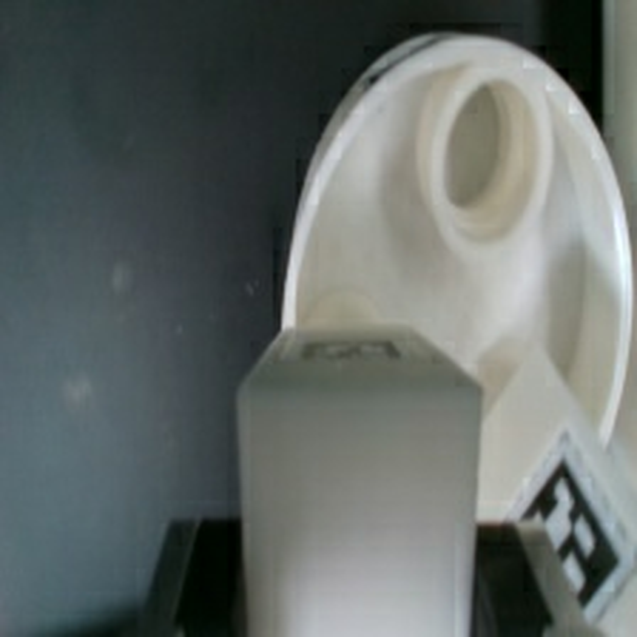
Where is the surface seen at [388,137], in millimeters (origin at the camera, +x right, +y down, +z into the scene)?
(21, -32, 146)

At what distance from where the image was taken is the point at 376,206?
14.9 centimetres

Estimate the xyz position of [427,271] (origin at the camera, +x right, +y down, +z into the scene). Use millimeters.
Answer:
(35, -8, 150)

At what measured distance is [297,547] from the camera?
74 millimetres

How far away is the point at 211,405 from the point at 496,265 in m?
0.10

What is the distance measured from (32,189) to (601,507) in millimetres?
182

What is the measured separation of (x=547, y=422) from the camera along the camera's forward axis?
0.423 feet

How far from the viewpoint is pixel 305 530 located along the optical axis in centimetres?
7.3

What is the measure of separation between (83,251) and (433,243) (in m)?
0.12

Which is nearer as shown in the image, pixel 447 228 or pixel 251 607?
pixel 251 607

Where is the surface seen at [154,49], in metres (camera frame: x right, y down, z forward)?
(-0.054, -0.048, 0.146)

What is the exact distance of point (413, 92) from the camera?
0.468 ft

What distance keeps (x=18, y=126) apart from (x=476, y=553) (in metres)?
0.16

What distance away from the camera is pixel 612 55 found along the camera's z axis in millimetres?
135

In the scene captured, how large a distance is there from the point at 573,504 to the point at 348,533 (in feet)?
0.24

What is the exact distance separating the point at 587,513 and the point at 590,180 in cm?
5.4

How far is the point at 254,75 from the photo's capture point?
14.7cm

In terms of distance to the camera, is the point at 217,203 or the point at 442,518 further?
the point at 217,203

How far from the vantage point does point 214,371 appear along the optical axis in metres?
0.17

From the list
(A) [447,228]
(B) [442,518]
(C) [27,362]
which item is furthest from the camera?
(C) [27,362]

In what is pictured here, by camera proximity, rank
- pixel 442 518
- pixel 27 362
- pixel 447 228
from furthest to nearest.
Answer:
pixel 27 362 > pixel 447 228 > pixel 442 518

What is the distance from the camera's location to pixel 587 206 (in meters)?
0.14

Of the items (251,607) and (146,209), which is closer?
(251,607)
